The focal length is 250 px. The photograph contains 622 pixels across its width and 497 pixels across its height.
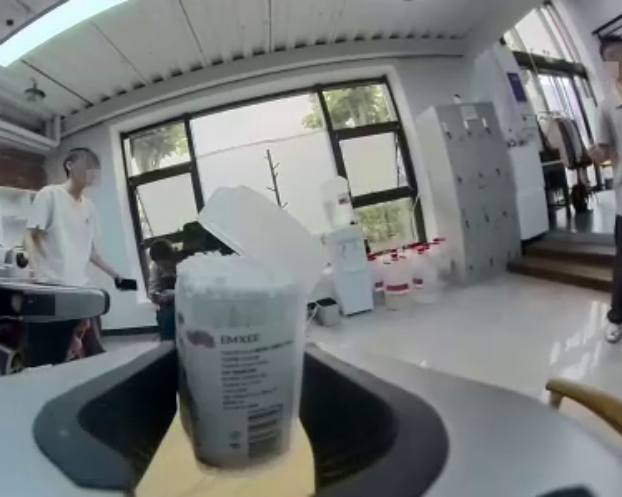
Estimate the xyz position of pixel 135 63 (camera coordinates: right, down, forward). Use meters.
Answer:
(-1.677, -1.907, 1.723)

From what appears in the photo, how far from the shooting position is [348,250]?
8.028ft

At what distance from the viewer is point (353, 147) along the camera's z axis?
3077mm

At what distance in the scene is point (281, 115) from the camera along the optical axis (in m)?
2.881

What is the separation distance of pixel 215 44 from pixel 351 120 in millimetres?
1866

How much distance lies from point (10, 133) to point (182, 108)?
2.048 meters

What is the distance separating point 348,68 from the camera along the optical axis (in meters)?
2.654

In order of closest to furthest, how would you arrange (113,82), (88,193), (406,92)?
(113,82)
(88,193)
(406,92)

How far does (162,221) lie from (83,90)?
1892 millimetres

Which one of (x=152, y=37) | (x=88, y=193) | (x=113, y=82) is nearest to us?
(x=152, y=37)

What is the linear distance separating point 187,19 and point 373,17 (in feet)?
6.367

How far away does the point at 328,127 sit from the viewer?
116.36 inches

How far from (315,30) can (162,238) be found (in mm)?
3045

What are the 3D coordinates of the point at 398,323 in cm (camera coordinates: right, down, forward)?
(77.6, 65.1, 224.0)

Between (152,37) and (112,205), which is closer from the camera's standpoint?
(152,37)

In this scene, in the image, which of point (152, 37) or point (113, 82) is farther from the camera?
point (113, 82)

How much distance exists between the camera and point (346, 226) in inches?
95.54

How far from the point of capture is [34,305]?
0.117 m

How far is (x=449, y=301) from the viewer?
2.404m

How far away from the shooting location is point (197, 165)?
2.707 metres

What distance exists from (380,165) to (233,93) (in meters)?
2.017

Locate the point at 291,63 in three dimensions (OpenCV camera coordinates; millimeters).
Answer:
(-108, -2071, 2432)

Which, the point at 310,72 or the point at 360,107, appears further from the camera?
the point at 360,107
